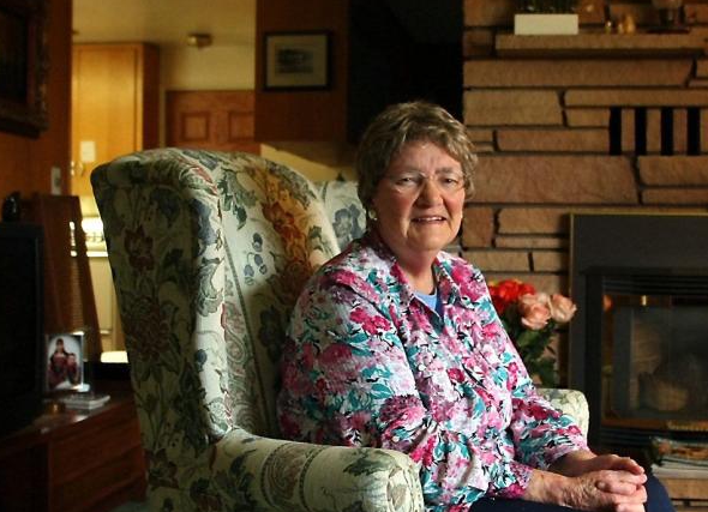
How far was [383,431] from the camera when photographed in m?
1.41

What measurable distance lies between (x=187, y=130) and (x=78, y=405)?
15.6 ft

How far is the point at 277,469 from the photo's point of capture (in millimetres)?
1381

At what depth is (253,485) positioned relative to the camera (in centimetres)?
141

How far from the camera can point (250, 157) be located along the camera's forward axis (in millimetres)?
1858

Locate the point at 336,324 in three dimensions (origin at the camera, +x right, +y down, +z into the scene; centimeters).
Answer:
(-2, 10, 147)

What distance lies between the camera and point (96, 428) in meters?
3.20

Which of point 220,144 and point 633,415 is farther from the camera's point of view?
point 220,144

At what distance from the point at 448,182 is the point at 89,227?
6283 mm

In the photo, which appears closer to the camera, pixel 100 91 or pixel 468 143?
pixel 468 143

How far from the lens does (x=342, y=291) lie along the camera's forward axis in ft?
4.93

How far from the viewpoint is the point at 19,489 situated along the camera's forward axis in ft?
9.29

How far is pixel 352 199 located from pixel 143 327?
0.58 meters

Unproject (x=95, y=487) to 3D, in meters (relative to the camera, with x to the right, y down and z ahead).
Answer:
(-0.80, 0.73, 3.23)

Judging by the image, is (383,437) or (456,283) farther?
(456,283)

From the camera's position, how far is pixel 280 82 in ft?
17.3

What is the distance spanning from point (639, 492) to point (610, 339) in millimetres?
1650

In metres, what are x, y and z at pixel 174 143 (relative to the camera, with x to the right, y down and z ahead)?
(-1.28, -0.81, 7.53)

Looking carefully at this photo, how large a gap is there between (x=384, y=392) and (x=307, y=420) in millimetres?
143

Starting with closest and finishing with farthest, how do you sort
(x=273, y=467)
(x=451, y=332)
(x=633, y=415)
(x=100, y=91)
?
(x=273, y=467)
(x=451, y=332)
(x=633, y=415)
(x=100, y=91)

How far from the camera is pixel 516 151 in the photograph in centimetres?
323

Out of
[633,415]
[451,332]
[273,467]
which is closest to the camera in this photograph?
[273,467]

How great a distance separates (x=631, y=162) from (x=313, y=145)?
8.18ft
